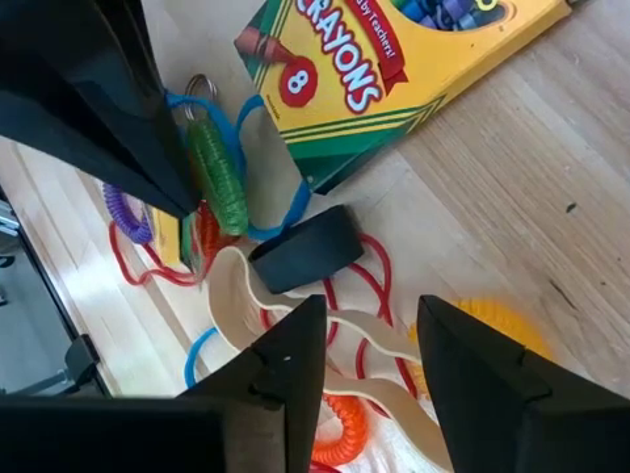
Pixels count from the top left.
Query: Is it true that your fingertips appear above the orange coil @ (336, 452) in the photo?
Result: Yes.
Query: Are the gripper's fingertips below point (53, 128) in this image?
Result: Yes.
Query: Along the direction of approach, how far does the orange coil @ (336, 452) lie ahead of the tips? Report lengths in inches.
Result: 1.9 in from the fingertips.
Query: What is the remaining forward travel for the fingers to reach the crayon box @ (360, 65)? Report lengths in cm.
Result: Roughly 5.3 cm ahead of the tips.
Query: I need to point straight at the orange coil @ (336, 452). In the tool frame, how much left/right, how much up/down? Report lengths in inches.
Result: The in-plane displacement from the gripper axis to the orange coil @ (336, 452) amounts to 0.3 in to the left and 3.9 in down.
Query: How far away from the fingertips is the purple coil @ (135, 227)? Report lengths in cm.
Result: The purple coil @ (135, 227) is 19.7 cm away.
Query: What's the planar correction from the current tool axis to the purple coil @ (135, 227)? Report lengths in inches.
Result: It's 5.1 in to the left and 1.1 in down.
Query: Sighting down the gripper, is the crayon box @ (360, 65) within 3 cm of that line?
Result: no
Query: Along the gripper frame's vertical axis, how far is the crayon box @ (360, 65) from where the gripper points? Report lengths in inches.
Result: In the gripper frame, the vertical correction needed to align with the crayon box @ (360, 65) is 2.3 in up.
